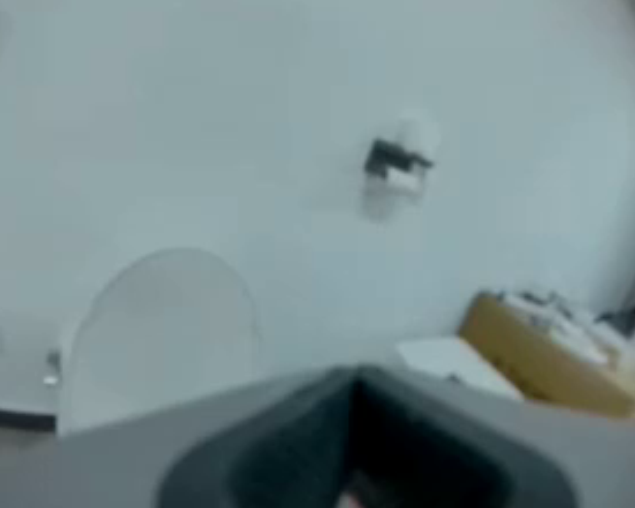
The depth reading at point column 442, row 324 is 1.476m.
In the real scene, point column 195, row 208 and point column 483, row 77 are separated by 0.974m, point to point.
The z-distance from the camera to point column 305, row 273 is 1.019m.
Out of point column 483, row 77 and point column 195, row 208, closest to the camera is point column 195, row 208.
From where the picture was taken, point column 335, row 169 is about 0.905m away.
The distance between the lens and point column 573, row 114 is 1.298m.
